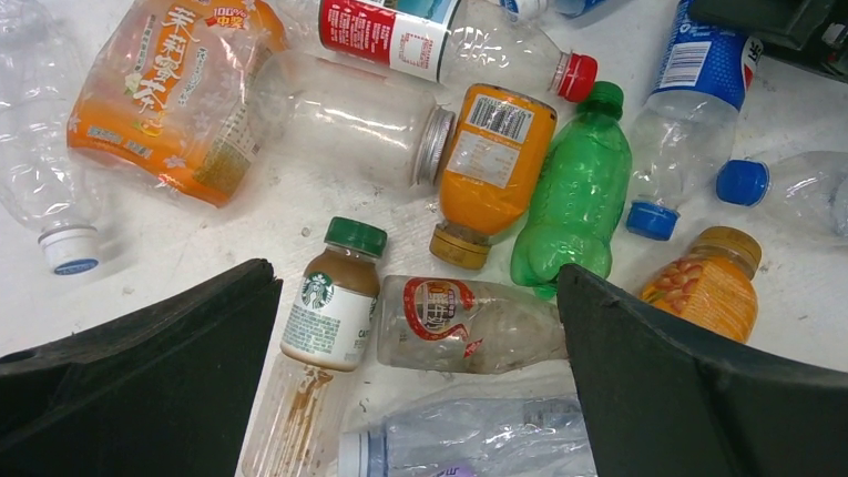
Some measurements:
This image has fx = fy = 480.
In image coordinates, the orange bottle at (x=497, y=150) lies on the following side of the gripper: right.
Taking the green bottle at (x=575, y=211) as reference, the blue cap at (x=742, y=183) appears on the right side in the photo.
If the blue cap at (x=742, y=183) were picked up and set down at the red label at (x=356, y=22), it would have traveled across the image to the left.
The way the red label must go, vertically in the frame, to land at the green bottle at (x=575, y=211) is down.
